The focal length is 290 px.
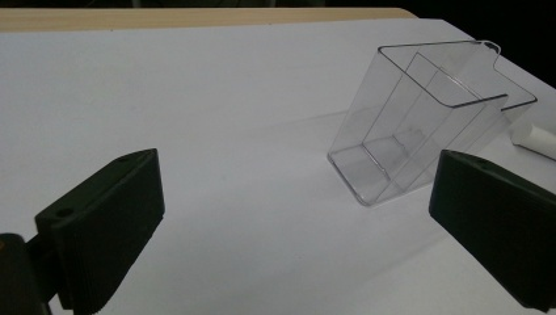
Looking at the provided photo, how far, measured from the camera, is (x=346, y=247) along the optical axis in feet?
0.649

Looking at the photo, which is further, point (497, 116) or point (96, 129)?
point (96, 129)

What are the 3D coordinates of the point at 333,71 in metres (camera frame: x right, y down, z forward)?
(0.068, -0.105, 0.346)

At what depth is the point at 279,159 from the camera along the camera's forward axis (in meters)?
0.237

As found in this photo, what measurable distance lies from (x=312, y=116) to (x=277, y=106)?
0.119ft

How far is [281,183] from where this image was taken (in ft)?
0.728

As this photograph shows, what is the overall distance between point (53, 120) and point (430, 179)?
307 millimetres

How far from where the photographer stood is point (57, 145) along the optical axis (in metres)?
0.203

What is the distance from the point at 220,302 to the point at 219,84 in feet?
0.660

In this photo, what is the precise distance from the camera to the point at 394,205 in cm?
23.1

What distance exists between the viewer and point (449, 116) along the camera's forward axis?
0.154 metres

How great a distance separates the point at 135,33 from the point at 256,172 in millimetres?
226

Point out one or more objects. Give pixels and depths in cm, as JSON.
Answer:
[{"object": "box", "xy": [425, 139], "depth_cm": 16.8}]

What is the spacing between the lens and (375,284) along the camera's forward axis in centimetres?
18.4

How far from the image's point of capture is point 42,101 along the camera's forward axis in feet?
0.740

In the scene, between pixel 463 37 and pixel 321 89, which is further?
pixel 463 37

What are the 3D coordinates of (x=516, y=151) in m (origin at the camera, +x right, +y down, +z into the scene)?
(0.266, -0.007, 0.316)

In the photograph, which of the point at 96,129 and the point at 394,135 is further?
the point at 96,129
